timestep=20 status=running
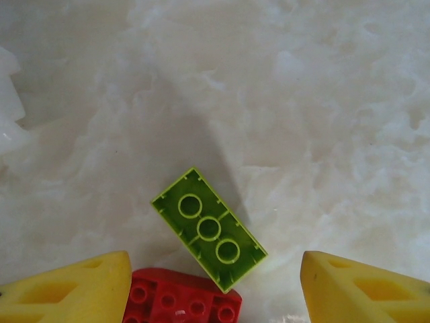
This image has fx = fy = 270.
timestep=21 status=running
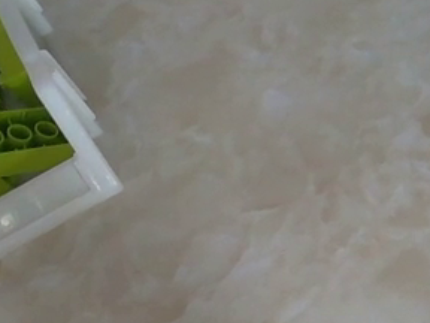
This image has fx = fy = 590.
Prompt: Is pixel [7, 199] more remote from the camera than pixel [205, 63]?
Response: No.

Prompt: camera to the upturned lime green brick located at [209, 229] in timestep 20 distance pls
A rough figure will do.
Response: In camera coordinates, the upturned lime green brick located at [209, 229] in timestep 20 has a depth of 15 centimetres.

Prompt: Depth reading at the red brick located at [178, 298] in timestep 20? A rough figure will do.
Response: The camera's distance to the red brick located at [178, 298] in timestep 20 comes out to 14 centimetres.

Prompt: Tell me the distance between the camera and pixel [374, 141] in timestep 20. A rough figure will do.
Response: Seen from the camera, pixel [374, 141] in timestep 20 lies at a depth of 17 centimetres.

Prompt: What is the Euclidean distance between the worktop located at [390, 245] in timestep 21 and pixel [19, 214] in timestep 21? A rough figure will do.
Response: Pixel [19, 214] in timestep 21 lies at a distance from the worktop located at [390, 245] in timestep 21 of about 20 centimetres.

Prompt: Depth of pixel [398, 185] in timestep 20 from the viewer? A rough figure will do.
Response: The image puts pixel [398, 185] in timestep 20 at a depth of 17 centimetres.

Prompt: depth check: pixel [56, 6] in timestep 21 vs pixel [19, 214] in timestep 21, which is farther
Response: Comparing how far pixel [56, 6] in timestep 21 and pixel [19, 214] in timestep 21 are from the camera, the farther is pixel [56, 6] in timestep 21.

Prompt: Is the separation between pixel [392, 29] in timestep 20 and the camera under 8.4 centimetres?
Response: No.

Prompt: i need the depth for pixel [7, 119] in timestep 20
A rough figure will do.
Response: The camera sees pixel [7, 119] in timestep 20 at a depth of 17 centimetres.

